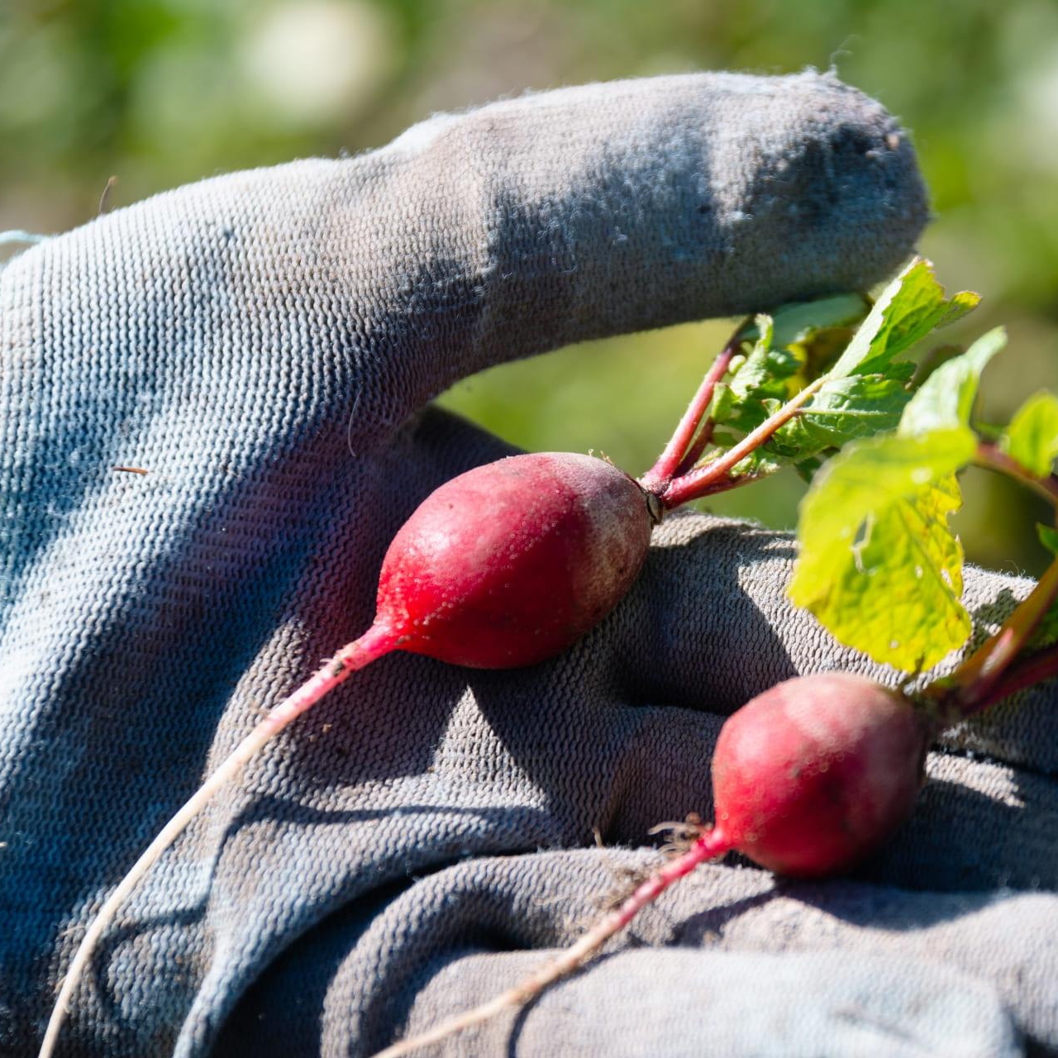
the red radish at pixel (512, 560) width: 27mm
the red radish at pixel (512, 560) long side: 41mm
width across the radish at pixel (817, 773): 24mm
depth to the radish at pixel (817, 773): 183mm
